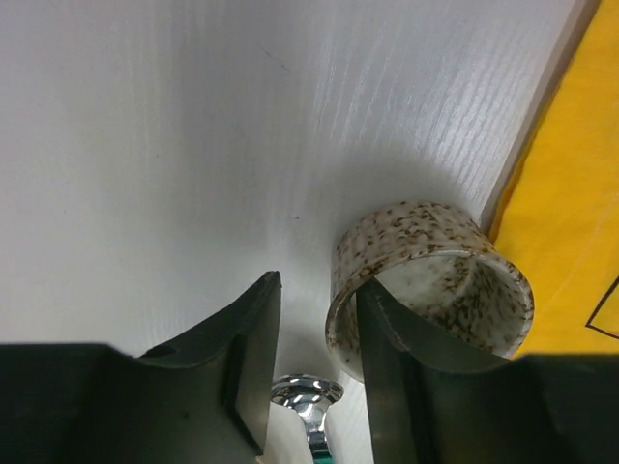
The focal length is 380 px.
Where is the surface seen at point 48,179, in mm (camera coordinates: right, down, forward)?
(-102, -21, 144)

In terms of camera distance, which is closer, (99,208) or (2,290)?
(99,208)

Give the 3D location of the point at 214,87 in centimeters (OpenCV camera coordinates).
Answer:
(-3.4, -4.9, 12.6)

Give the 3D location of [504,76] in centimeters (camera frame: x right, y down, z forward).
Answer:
(6.3, -5.1, 12.3)

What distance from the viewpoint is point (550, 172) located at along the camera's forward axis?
0.457ft

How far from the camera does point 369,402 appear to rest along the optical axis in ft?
0.359

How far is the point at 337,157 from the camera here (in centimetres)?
13.9

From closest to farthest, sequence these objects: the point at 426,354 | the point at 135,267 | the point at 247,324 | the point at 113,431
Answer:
1. the point at 113,431
2. the point at 426,354
3. the point at 247,324
4. the point at 135,267

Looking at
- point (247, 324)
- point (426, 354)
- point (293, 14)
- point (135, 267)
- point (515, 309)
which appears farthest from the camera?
point (135, 267)

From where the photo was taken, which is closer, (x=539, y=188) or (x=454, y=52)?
(x=454, y=52)

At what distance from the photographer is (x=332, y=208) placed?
150 millimetres

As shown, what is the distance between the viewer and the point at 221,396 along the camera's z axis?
2.56 inches

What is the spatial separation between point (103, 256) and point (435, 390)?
6.20 inches

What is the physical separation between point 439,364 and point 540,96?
0.360ft

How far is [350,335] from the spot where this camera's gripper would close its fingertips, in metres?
0.026

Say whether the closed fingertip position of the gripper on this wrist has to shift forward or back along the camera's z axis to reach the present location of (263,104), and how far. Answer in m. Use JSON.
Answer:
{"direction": "back", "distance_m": 0.020}

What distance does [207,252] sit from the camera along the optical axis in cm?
16.2

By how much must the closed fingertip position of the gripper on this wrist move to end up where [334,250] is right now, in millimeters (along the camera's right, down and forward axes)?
(7, -11, 12)

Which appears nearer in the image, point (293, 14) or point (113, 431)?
point (113, 431)

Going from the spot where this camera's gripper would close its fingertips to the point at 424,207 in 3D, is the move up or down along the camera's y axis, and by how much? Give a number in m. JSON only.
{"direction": "up", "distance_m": 0.029}

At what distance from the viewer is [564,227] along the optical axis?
152mm

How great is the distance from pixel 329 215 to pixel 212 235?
0.162 ft

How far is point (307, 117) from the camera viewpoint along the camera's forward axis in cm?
13.1

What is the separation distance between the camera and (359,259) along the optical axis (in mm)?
133

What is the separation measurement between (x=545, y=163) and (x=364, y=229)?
0.071 metres

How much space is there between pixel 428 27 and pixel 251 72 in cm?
5.7
